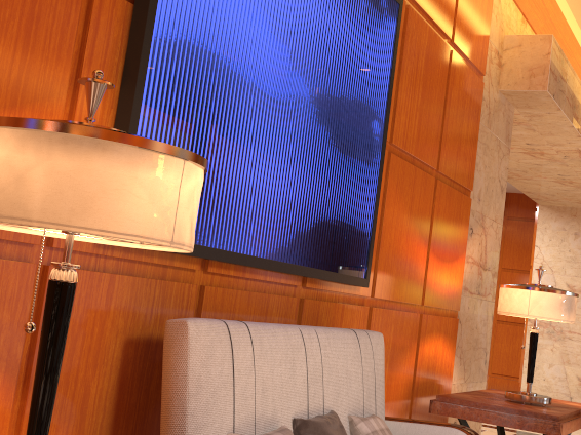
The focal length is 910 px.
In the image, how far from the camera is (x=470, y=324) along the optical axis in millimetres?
6414

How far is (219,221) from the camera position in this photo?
3.14m

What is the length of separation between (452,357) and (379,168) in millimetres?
1993

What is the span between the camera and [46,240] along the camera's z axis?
8.21ft

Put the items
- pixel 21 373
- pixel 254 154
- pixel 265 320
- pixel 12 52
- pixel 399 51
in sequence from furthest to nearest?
pixel 399 51
pixel 265 320
pixel 254 154
pixel 21 373
pixel 12 52

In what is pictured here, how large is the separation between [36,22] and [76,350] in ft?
3.03

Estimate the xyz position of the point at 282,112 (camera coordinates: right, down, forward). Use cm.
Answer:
(-3, -41, 349)

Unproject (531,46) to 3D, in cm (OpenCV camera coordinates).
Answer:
(177, -125, 657)

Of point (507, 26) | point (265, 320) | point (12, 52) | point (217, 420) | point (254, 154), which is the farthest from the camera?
point (507, 26)

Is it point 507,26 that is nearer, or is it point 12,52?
point 12,52

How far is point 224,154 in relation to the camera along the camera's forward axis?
3.14 meters

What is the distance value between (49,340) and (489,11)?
199 inches

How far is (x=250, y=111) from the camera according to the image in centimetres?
327

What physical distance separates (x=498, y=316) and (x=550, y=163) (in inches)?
199

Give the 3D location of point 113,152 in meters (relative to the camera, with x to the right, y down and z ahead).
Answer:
(-0.29, -0.11, 1.49)

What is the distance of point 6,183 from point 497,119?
18.3 feet

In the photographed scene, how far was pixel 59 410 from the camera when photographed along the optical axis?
101 inches

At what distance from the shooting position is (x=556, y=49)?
6.66 m

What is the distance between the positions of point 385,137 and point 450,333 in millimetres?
1887

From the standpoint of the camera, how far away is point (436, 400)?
508 cm

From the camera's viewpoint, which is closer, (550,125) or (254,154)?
(254,154)

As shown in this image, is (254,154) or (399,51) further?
(399,51)

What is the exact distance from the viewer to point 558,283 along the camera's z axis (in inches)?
482
